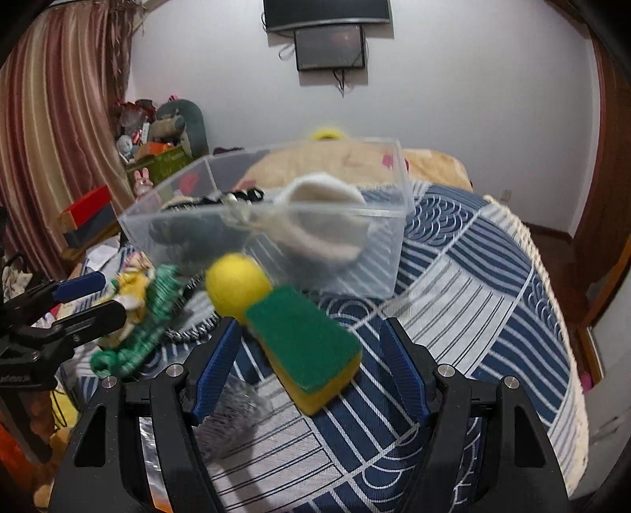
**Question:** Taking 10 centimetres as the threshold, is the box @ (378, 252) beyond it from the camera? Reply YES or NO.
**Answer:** YES

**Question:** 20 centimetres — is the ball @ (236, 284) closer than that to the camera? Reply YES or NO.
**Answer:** YES

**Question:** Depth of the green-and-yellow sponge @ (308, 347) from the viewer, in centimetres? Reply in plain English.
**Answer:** From the lens, the green-and-yellow sponge @ (308, 347) is about 10.9 centimetres away.

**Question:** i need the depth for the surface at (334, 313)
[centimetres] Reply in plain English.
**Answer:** Relative to the camera, the surface at (334, 313) sits at a depth of 15.9 centimetres.

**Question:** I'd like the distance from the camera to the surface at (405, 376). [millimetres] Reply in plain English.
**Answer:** In this image, the depth of the surface at (405, 376) is roughly 80 millimetres.

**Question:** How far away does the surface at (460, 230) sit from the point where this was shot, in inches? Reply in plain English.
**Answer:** The distance from the camera to the surface at (460, 230) is 7.3 inches.

